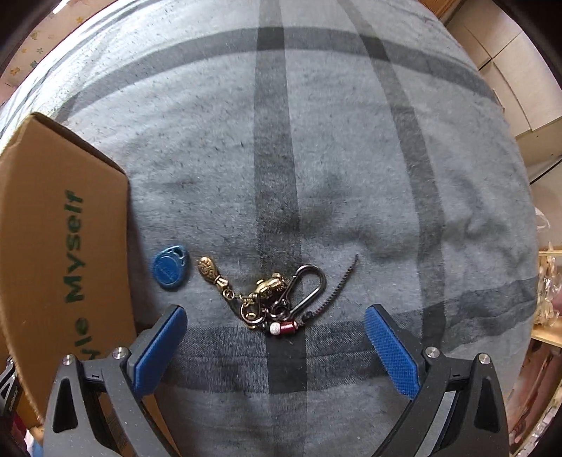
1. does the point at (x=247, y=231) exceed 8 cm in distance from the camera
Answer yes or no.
yes
